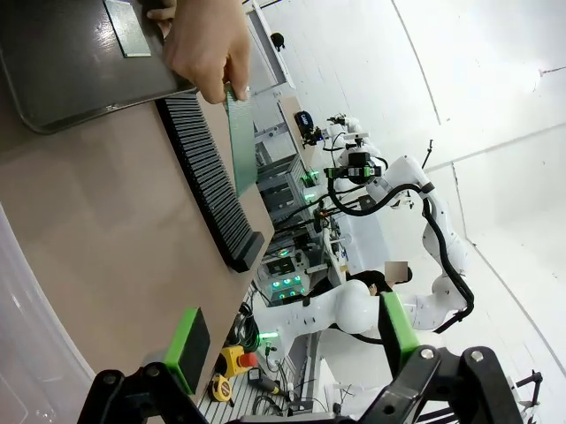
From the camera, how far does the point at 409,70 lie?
376.8 cm

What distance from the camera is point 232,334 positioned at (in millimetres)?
857

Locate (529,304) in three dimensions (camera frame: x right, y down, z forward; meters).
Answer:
(2.755, 0.981, 2.730)

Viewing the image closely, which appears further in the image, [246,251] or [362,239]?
[362,239]

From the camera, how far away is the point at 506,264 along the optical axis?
3497 mm

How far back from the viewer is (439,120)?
12.980 feet

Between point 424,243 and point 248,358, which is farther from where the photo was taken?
point 424,243

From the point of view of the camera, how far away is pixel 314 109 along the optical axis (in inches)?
166.11

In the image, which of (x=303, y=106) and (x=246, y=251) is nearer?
(x=246, y=251)

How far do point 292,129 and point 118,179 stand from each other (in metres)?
2.091

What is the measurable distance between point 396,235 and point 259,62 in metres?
3.155

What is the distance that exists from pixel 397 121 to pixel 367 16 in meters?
1.513

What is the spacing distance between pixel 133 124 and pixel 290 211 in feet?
6.985

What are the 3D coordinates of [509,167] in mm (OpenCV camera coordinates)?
(3450, -748, 3974)

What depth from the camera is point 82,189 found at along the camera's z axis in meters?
0.384

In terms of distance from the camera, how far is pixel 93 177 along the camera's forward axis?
0.410m

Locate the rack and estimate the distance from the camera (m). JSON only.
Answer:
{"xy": [208, 176], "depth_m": 0.734}

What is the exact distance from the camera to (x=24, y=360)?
0.718 ft
